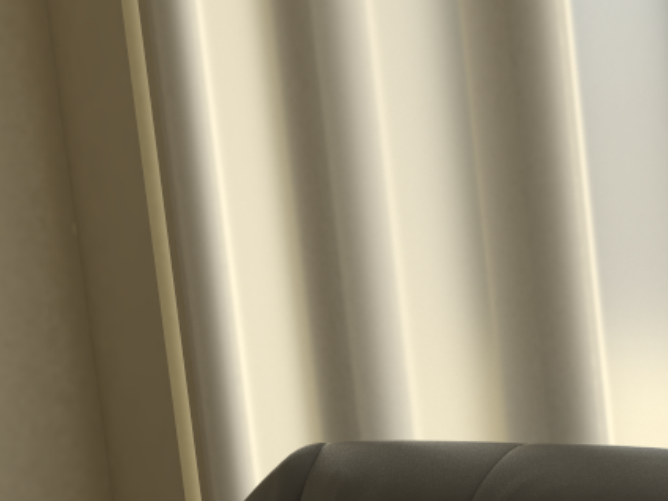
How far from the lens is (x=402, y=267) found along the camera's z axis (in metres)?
2.92

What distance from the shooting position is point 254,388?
11.0 ft

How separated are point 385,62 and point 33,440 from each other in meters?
1.55

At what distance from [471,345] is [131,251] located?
1.21 meters

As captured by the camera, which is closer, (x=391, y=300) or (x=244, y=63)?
(x=391, y=300)

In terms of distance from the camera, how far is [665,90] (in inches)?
93.3

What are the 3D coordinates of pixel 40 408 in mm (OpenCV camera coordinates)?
(-772, 420, 3790)

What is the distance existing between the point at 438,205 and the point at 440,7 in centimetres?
39

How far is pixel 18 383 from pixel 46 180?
542 mm

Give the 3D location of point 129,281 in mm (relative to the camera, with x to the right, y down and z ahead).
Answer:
(-528, 80, 3714)

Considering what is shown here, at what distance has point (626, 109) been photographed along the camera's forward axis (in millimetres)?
2437

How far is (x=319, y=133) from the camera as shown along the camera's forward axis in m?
3.06

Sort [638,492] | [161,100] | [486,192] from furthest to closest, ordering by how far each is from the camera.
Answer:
[161,100], [486,192], [638,492]

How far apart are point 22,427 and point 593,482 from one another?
197cm

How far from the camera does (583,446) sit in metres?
2.34

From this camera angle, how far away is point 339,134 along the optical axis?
3008 millimetres

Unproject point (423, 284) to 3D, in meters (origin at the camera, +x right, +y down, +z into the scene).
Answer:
(0.18, 0.07, 2.88)

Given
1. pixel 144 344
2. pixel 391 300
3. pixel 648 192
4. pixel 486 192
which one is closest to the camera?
pixel 648 192

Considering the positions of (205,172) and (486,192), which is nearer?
(486,192)

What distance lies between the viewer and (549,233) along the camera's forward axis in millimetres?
2608

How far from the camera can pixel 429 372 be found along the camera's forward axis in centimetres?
290

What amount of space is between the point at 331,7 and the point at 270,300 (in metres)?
0.71
